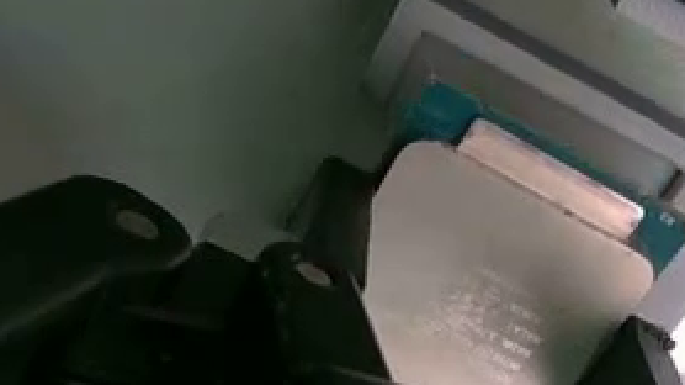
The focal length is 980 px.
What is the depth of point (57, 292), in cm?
9.0
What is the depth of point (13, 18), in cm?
16.2
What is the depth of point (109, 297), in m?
0.098
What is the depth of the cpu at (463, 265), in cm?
15.0
